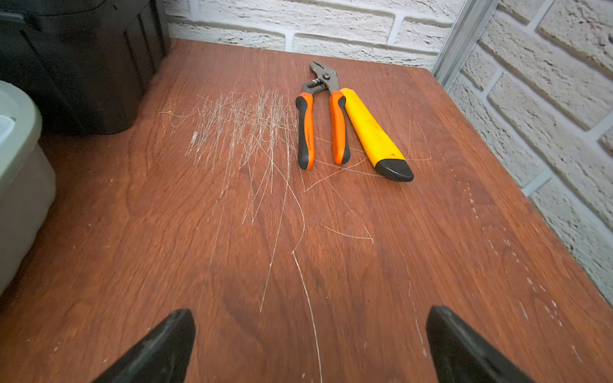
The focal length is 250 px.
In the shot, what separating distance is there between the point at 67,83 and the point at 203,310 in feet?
0.606

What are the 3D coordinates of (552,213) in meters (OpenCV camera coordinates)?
(0.266, 0.022, 0.258)

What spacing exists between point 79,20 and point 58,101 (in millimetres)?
69

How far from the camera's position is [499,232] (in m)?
0.237

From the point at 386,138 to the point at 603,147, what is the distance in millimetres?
192

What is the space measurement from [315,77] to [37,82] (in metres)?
0.273

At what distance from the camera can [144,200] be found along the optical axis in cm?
19.5

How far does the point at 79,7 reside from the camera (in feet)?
0.518

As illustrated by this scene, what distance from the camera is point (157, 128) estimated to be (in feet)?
0.794

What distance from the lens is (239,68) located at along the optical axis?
330 mm

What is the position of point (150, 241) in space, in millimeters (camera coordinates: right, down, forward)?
(-108, 32, 176)

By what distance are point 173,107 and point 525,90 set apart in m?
0.401

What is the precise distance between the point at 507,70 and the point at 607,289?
0.243 m

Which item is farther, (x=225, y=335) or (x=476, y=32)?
(x=476, y=32)

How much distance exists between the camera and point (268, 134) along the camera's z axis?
258 mm

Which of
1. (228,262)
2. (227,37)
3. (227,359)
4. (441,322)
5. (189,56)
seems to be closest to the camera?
(441,322)

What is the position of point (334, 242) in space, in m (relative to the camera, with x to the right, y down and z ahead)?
(0.022, 0.037, 0.198)

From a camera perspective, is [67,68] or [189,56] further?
[189,56]

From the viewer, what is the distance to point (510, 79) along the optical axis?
0.297 meters

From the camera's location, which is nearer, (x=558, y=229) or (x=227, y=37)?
(x=558, y=229)

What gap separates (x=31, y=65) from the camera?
171 millimetres

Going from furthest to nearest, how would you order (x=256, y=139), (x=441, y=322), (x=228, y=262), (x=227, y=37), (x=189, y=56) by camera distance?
1. (x=227, y=37)
2. (x=189, y=56)
3. (x=256, y=139)
4. (x=228, y=262)
5. (x=441, y=322)

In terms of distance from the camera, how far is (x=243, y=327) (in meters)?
0.154
